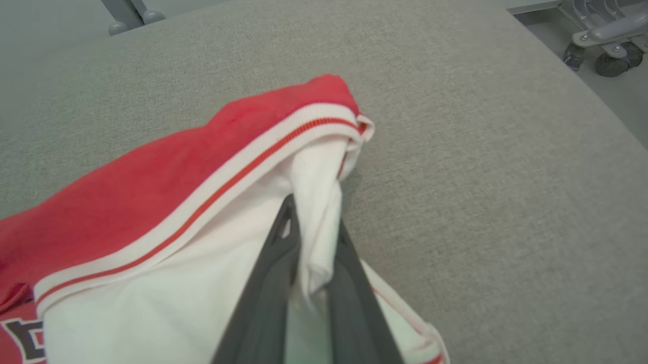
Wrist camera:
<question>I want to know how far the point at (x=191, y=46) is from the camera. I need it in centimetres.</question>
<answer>24.1 cm, roughly.</answer>
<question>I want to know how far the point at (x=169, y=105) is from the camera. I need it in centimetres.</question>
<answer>20.3 cm, roughly.</answer>
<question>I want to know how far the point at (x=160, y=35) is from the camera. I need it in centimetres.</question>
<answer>25.8 cm, roughly.</answer>
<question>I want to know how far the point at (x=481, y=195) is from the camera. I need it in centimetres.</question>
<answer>16.0 cm, roughly.</answer>
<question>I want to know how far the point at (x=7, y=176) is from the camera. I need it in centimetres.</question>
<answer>18.2 cm, roughly.</answer>
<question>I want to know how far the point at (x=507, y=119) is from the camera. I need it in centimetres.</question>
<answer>18.4 cm, roughly.</answer>
